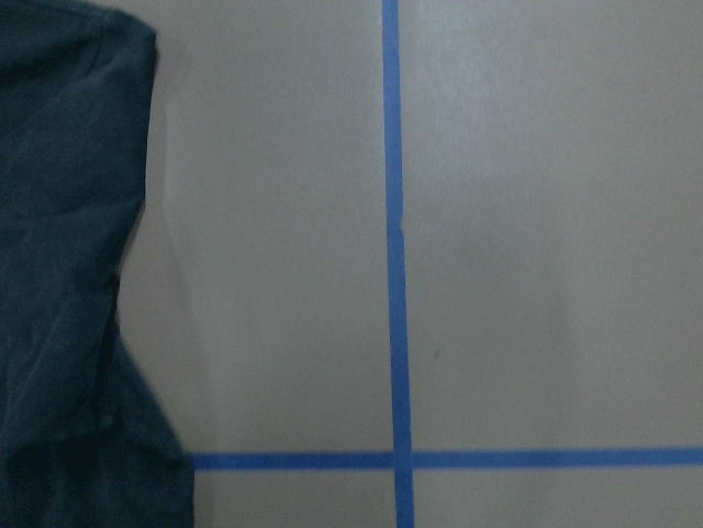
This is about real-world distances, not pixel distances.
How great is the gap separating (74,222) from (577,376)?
304 millimetres

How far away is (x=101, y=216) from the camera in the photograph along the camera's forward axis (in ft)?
0.99

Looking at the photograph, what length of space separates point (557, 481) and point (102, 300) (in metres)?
0.27

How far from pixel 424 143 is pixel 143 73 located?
17.9 centimetres

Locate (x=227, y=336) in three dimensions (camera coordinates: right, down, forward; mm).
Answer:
(-72, 42, 293)

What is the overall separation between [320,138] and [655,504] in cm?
27.1

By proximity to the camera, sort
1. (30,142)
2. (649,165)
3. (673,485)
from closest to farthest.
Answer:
(673,485) < (649,165) < (30,142)

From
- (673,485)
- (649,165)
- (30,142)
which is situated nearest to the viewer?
(673,485)

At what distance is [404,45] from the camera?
0.31 m

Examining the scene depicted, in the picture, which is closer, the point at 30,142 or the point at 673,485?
the point at 673,485

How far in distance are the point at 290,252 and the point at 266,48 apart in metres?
0.13

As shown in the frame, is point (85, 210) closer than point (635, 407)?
No

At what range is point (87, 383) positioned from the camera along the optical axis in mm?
287

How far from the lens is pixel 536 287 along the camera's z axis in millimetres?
283

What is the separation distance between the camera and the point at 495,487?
271 mm

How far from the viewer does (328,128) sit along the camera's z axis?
1.001 ft

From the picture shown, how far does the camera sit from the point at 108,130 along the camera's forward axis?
0.31m

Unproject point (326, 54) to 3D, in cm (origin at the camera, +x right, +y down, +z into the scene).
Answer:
(-1.6, -12.7, 31.2)

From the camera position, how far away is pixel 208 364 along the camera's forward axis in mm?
292

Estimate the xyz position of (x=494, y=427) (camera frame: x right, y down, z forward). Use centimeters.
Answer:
(7.7, 8.9, 27.5)

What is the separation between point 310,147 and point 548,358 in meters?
0.18

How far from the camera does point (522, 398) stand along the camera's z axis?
0.28 meters
